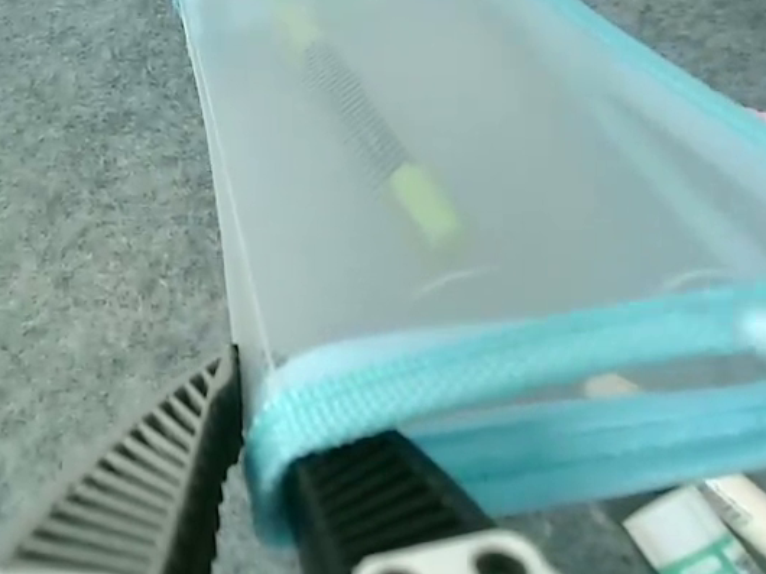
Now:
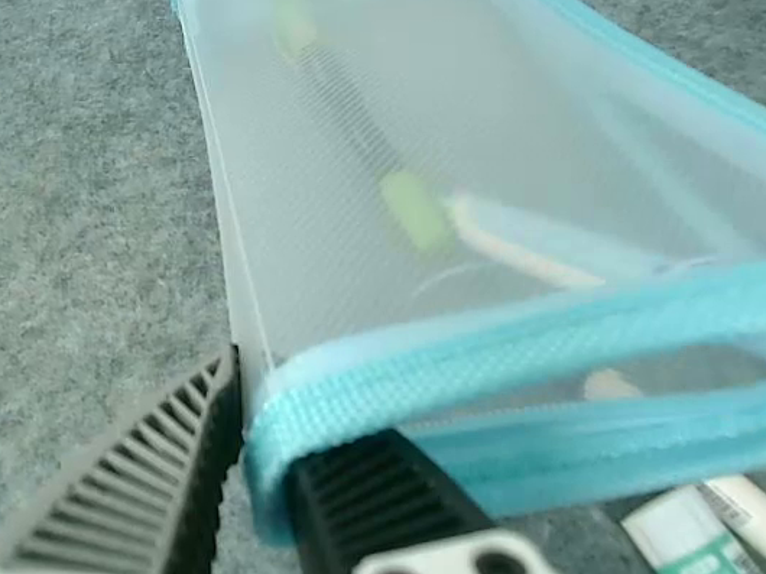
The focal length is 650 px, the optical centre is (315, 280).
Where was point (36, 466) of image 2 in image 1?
[38, 465]
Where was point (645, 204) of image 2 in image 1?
[647, 204]
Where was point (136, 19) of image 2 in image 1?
[137, 17]
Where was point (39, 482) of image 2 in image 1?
[41, 481]
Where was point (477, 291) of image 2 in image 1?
[479, 291]
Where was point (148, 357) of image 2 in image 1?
[149, 357]
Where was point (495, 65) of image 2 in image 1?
[496, 64]
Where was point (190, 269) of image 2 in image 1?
[191, 269]
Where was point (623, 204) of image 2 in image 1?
[625, 204]
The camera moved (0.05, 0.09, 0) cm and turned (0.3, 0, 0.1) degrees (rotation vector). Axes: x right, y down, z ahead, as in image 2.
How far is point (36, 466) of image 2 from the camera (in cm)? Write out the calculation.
Same point in image 1: (38, 465)
Lens distortion: small
With the camera's turn undone = (38, 465) rotated by (-0.3, 0, -0.1) degrees = (38, 469)
Shift in y = 469 - 466 = 3 px, too small to triangulate
Depth by eye ≈ 18.3 cm
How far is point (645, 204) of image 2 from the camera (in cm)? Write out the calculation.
Same point in image 1: (647, 204)
Lens distortion: small
With the camera's turn undone = (647, 204) rotated by (-0.3, 0, -0.1) degrees = (647, 207)
Shift in y = 207 - 204 = 3 px, too small to triangulate
Depth by eye ≈ 19.3 cm
